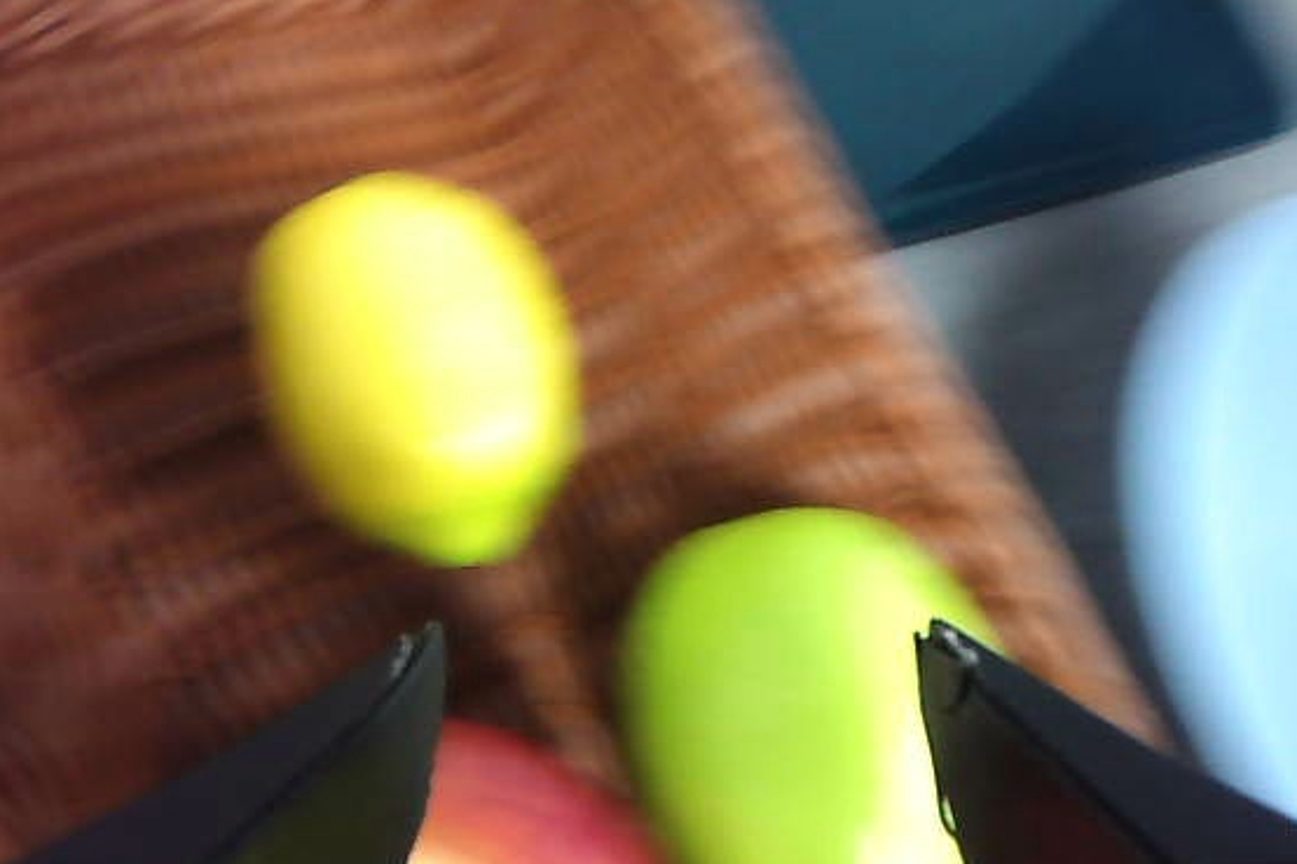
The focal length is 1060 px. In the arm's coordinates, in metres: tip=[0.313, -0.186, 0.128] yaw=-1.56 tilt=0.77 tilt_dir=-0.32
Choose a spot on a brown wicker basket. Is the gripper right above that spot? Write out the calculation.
Brown wicker basket: at (153, 115)
Spot straight below the gripper: (536, 739)
Error right in the image ≈ -0.096 m
Error up in the image ≈ 0.136 m
Image right, in the arm's axes = (cos(yaw), sin(yaw)) = (cos(-1.56), sin(-1.56)) = (0.011, -1.000)
Image up, in the arm's axes = (-sin(yaw), cos(yaw)) = (1.000, 0.011)
Move = error right * image right + error up * image up = -0.096 * (0.011, -1.000) + 0.136 * (1.000, 0.011) = (0.135, 0.097) m
New position = tip + move = (0.313, -0.186) + (0.135, 0.097) = (0.448, -0.089) m
Distance to move = sqrt(0.135^2 + 0.097^2) = 0.166 m
Lined up (within 0.02 m)? 0.166 >= 0.02, so no
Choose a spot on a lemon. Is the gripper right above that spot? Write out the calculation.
Lemon: at (410, 359)
Spot straight below the gripper: (536, 739)
Error right in the image ≈ -0.035 m
Error up in the image ≈ 0.061 m
Image right, in the arm's axes = (cos(yaw), sin(yaw)) = (cos(-1.56), sin(-1.56)) = (0.011, -1.000)
Image up, in the arm's axes = (-sin(yaw), cos(yaw)) = (1.000, 0.011)
Move = error right * image right + error up * image up = -0.035 * (0.011, -1.000) + 0.061 * (1.000, 0.011) = (0.061, 0.036) m
New position = tip + move = (0.313, -0.186) + (0.061, 0.036) = (0.374, -0.150) m
Distance to move = sqrt(0.061^2 + 0.036^2) = 0.071 m
Lined up (within 0.02 m)? 0.071 >= 0.02, so no
